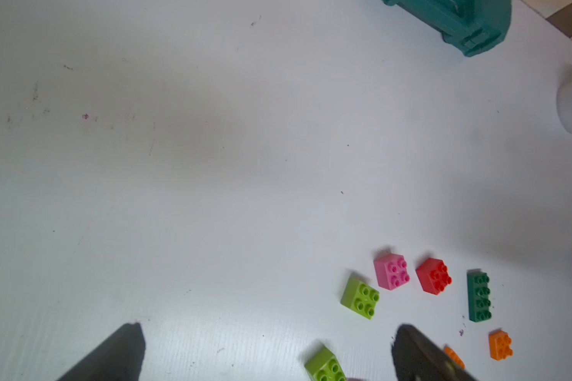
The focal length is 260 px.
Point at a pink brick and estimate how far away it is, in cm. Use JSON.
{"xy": [391, 267], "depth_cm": 30.3}
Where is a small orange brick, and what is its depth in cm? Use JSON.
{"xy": [501, 342], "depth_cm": 38.3}
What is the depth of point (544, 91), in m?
0.485
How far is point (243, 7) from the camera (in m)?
0.282
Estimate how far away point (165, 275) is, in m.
0.238
